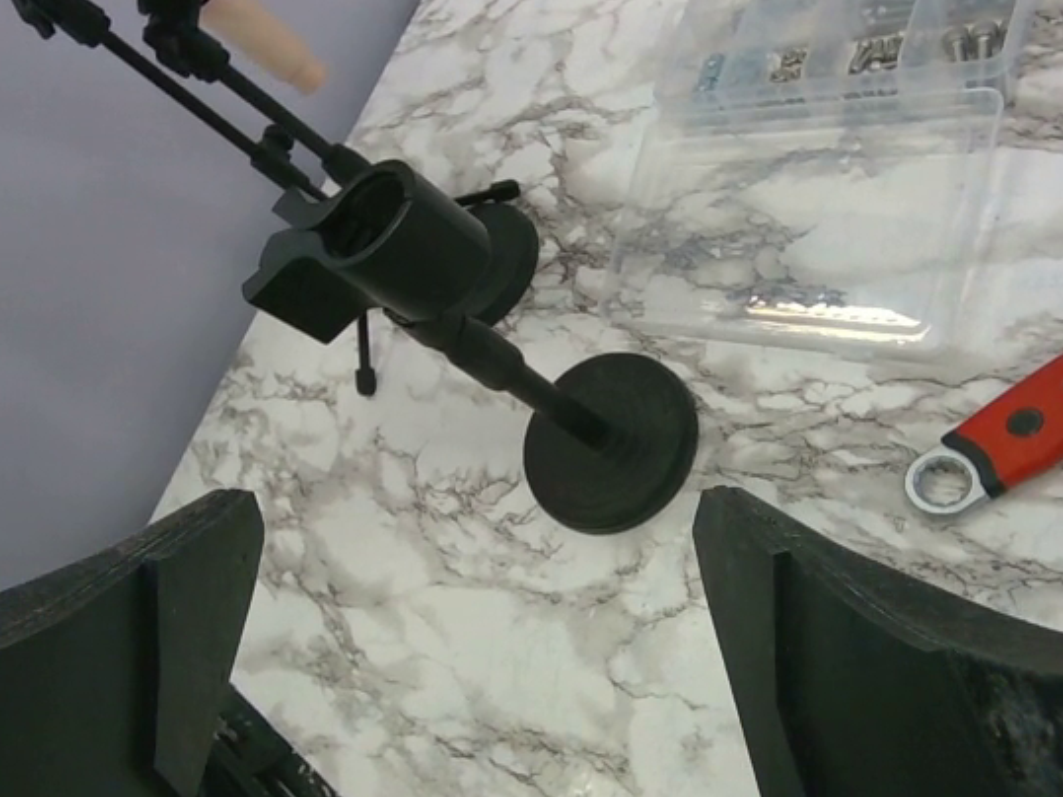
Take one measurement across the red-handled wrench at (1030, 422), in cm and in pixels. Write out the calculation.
Real size ~ 3.5 cm
Edges: (1010, 389), (1056, 463)
Size in pixels = sqrt((1056 - 1010)**2 + (463 - 389)**2) = 87 px
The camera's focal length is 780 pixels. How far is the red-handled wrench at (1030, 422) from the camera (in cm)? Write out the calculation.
Depth = focal length * real size / size in pixels = 780 * 3.5 / 87 = 31.4 cm
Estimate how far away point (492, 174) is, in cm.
62.5
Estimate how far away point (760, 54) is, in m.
0.497
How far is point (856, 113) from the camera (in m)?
0.443
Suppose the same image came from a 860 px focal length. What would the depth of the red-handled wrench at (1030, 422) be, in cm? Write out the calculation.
Depth = focal length * real size / size in pixels = 860 * 3.5 / 87 = 34.6 cm
